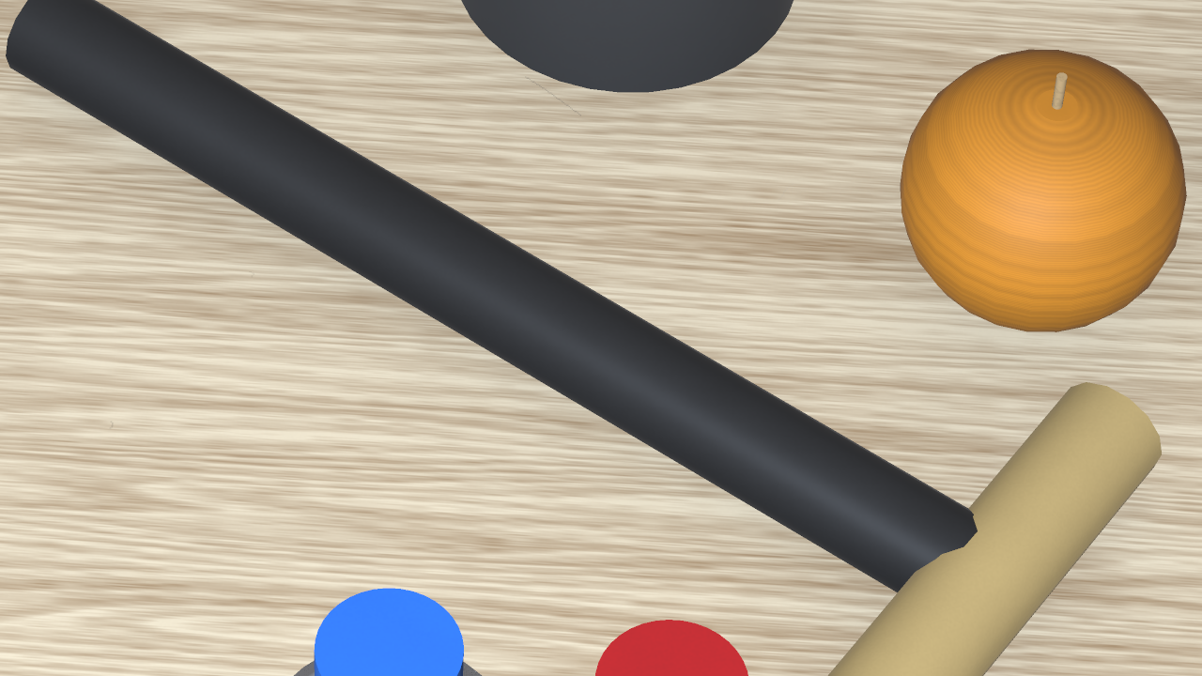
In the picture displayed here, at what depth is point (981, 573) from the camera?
1.17m

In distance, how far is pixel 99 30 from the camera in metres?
1.26

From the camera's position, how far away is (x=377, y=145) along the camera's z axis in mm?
1271

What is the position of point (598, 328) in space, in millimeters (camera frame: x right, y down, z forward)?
(-1, -2, 1206)

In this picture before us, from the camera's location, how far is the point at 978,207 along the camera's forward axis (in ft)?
3.94

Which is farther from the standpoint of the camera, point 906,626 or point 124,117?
point 124,117

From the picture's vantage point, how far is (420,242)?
122.1 centimetres

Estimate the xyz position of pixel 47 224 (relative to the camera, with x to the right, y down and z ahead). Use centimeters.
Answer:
(-13.3, -2.7, 125.1)

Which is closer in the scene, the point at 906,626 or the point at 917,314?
the point at 906,626

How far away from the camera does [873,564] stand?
1181 mm

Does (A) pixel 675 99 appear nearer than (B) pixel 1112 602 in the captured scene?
No

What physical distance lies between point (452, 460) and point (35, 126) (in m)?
0.14

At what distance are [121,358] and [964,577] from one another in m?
0.21

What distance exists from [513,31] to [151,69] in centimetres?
9.3

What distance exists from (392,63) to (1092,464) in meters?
0.21

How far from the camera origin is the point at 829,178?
1270 mm

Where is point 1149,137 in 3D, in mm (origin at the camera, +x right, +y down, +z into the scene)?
(128, -47, 1209)

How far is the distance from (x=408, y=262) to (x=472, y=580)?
0.266 feet

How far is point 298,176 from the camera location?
123.3cm

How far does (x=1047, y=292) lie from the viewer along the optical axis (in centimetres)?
120.7

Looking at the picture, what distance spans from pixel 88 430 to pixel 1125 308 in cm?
25.0
